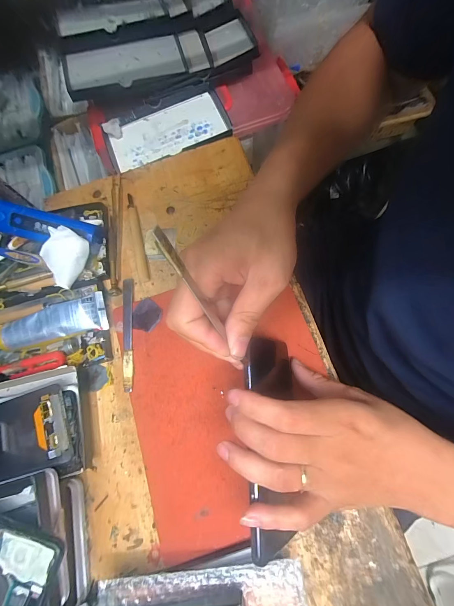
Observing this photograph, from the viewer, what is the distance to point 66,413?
0.871ft

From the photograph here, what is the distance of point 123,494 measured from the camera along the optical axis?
27.5 cm

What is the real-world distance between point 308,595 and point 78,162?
67.0 cm

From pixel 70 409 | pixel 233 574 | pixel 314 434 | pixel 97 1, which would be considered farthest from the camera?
pixel 97 1

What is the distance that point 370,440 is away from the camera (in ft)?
0.66

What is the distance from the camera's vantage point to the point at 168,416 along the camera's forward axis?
0.29m

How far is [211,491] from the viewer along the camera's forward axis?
26.4cm

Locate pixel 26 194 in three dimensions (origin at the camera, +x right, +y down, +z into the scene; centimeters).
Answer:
(-36.7, -19.8, 50.8)

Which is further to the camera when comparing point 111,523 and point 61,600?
point 111,523

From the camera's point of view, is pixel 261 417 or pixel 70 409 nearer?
pixel 261 417

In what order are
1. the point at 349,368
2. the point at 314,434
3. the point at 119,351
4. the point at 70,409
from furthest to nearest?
the point at 349,368, the point at 119,351, the point at 70,409, the point at 314,434

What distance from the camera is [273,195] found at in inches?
7.80

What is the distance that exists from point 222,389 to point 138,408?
0.09 m

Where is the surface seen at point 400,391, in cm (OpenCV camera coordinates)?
(20.1, 10.2, 32.2)

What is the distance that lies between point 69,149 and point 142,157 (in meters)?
0.21

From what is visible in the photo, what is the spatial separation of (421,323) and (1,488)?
39.3 cm

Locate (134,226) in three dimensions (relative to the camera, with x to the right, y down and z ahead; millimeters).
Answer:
(-118, -97, 355)

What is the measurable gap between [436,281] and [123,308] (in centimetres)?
31.9

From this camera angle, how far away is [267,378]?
0.28 m

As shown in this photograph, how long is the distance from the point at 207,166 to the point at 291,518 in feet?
1.25

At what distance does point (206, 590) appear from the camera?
8.86 inches

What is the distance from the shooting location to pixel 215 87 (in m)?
0.43

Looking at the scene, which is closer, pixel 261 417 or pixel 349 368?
pixel 261 417
